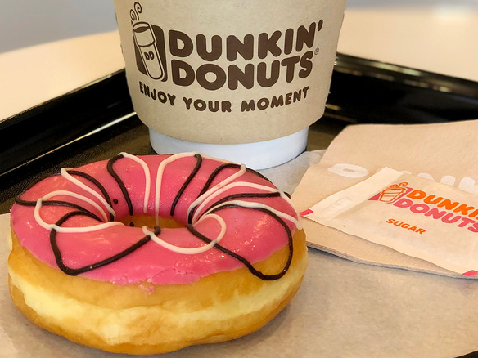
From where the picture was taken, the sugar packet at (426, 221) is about 30 cm away.
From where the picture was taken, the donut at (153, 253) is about 24 cm away.
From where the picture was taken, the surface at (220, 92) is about 30 cm away.
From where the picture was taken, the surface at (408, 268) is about 28 cm away.
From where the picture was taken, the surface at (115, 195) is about 27 cm away.
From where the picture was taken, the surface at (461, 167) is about 33 cm away.
